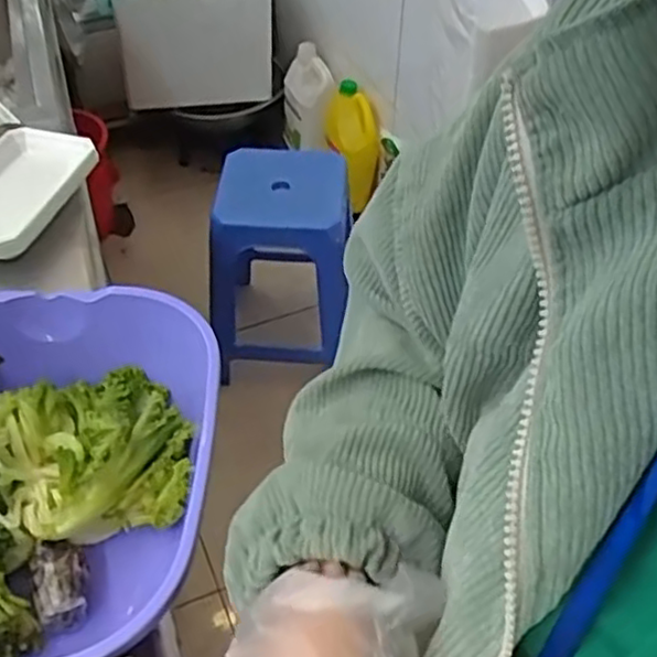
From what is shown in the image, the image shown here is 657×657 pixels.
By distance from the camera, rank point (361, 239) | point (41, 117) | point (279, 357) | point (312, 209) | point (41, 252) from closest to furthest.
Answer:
point (361, 239) → point (41, 252) → point (41, 117) → point (312, 209) → point (279, 357)

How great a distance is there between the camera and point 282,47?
1.930 meters

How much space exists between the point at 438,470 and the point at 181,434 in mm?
279

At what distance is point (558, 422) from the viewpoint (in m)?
0.232

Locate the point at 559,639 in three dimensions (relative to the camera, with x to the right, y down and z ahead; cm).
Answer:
(7.5, 10.1, 24.6)

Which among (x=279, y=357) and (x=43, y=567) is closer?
(x=43, y=567)

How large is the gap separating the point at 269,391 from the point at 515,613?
1.393 meters

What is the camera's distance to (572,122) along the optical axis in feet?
0.724

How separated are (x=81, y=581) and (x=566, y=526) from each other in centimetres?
39.3

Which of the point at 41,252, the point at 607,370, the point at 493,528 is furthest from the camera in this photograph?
the point at 41,252

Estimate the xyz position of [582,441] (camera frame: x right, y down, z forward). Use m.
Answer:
(0.076, 0.034, 0.226)

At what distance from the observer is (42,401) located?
0.588 meters

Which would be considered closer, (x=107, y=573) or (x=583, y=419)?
(x=583, y=419)

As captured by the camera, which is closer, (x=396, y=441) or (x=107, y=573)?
(x=396, y=441)

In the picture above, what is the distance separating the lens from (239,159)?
5.110ft

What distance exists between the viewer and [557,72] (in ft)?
0.705

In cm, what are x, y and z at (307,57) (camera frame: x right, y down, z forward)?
(-5.6, -70.8, 195.0)

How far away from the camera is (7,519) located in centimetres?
52.8

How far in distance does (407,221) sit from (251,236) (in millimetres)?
1140

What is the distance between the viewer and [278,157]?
1.560 metres

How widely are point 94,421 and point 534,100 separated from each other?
42.6 centimetres

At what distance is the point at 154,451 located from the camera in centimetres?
57.3

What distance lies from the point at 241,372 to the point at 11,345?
100.4cm
